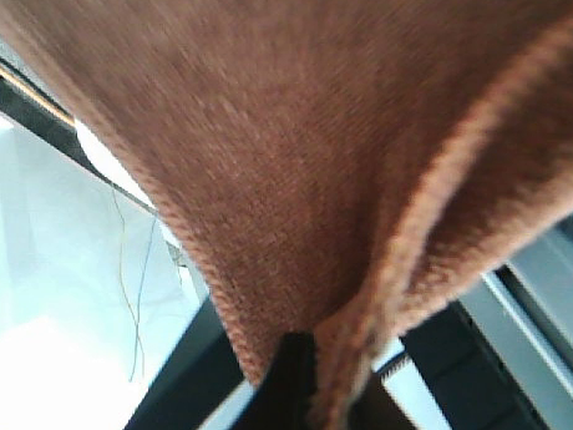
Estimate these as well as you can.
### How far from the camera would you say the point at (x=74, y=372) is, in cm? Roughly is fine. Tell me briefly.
From where the picture was taken, the point at (x=74, y=372) is about 72 cm away.

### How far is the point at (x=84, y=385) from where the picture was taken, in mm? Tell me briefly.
The distance from the camera to the point at (x=84, y=385) is 740 mm.

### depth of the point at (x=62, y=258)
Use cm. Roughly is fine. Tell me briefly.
The z-distance from the camera to the point at (x=62, y=258) is 82 cm.

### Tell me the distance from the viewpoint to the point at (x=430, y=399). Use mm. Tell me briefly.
The z-distance from the camera to the point at (x=430, y=399) is 338 mm.

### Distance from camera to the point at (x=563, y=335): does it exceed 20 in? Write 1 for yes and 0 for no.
0

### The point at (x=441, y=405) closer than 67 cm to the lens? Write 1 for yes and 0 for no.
1

